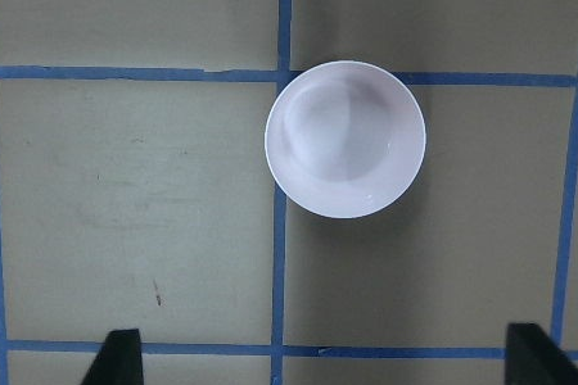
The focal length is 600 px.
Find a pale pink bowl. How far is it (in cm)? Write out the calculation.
Pixel: (344, 139)
Opposite edges: (265, 139), (427, 139)
Size in the image = 427 - 265 = 162 px
Real size ~ 12.1 cm
Distance from the camera = focal length * real size / size in the image = 600 * 12.1 / 162 = 44.8 cm
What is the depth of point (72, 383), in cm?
52.3
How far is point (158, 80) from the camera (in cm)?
48.1
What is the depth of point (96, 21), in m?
0.473
